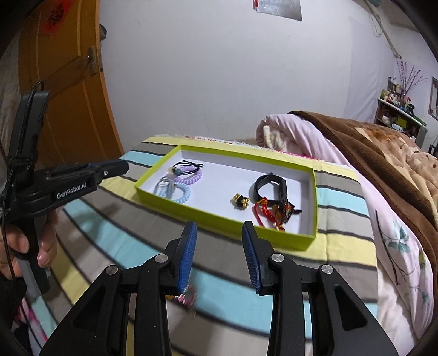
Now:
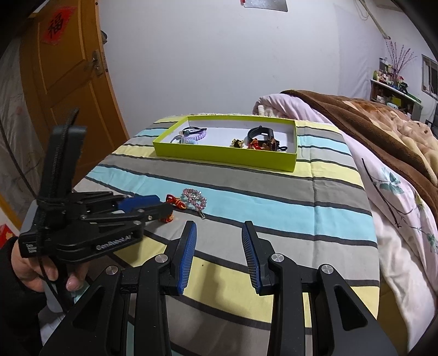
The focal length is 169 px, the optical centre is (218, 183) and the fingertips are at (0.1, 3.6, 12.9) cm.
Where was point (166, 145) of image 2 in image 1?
[149, 195]
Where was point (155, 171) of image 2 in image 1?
[137, 228]
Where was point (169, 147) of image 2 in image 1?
[153, 199]
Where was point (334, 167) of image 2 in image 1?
[352, 242]
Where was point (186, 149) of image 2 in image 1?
[174, 207]
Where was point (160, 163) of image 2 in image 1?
[142, 215]
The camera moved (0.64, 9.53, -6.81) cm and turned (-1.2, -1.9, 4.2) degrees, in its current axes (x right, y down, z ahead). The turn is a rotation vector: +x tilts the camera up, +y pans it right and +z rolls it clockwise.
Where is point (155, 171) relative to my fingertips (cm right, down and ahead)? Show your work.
Same point in image 1: (137, 228)
Lens distortion: too large to triangulate
Estimated depth ≈ 30.4 cm
Right of the camera ≈ -11.8 cm
Down from the camera ≈ -2.3 cm
From the fingertips = (right, down, depth) − fingertips = (-11.8, -2.3, 30.4) − (0.1, 3.6, 12.9) = (-11.9, -5.9, 17.5) cm
Between the fingers? no
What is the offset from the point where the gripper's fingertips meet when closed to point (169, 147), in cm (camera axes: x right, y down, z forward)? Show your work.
Same point in image 1: (153, 199)
Lens distortion: small
With the camera's turn undone = (153, 199) rotated by (1.2, 1.9, -4.2) degrees = (161, 200)
Parallax in y = 200 − 147 = 53 px
Pixels from centre = 200 − 183 = 17 px
Depth = (focal length × move down − pixels from centre × move ahead) ÷ parallax = (169 × 9.53 − 17 × (-6.81)) ÷ 53 = (1610.57 − (-115.77)) ÷ 53 = 1726.34 ÷ 53 = 32.6 cm
Right of the camera ≈ -9.9 cm
Down from the camera ≈ -7.3 cm
From the fingertips = (right, down, depth) − fingertips = (-9.9, -7.3, 32.6) − (0.1, 3.6, 12.9) = (-10.0, -10.9, 19.7) cm
Between the fingers? no
